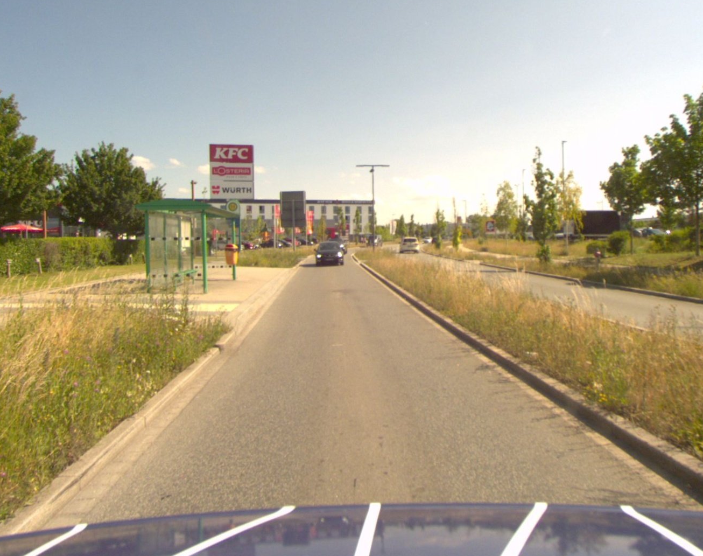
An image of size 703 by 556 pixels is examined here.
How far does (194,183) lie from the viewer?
37.2 m

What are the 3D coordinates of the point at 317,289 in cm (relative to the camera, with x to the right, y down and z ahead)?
(-111, 38, 1734)

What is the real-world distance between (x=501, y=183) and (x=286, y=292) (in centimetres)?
3851

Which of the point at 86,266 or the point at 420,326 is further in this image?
the point at 86,266

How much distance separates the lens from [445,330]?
8.81 meters

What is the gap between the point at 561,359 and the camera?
5367mm

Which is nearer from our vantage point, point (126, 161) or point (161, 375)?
point (161, 375)

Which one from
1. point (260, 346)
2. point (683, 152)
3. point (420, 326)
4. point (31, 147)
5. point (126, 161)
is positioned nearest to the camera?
point (260, 346)

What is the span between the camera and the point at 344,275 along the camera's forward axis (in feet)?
75.6

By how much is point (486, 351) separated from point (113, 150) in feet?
87.4

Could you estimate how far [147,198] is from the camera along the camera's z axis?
26.2m

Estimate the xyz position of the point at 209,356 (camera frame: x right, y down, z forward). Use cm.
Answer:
(-203, 113, 733)

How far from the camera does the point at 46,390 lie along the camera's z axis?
13.1ft

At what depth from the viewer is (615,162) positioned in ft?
91.4

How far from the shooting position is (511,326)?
6817mm

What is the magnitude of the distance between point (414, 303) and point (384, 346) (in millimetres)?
4317

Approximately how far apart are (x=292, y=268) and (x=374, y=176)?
1314cm

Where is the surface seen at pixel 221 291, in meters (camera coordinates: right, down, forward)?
(-3.86, 0.41, 15.14)

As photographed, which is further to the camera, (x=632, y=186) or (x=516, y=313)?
(x=632, y=186)

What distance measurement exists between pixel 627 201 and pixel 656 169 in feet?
10.6

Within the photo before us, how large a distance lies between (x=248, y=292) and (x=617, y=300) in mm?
10711

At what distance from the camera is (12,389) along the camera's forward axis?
413 centimetres

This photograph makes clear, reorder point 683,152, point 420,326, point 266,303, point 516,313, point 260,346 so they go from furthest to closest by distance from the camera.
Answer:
1. point 683,152
2. point 266,303
3. point 420,326
4. point 260,346
5. point 516,313
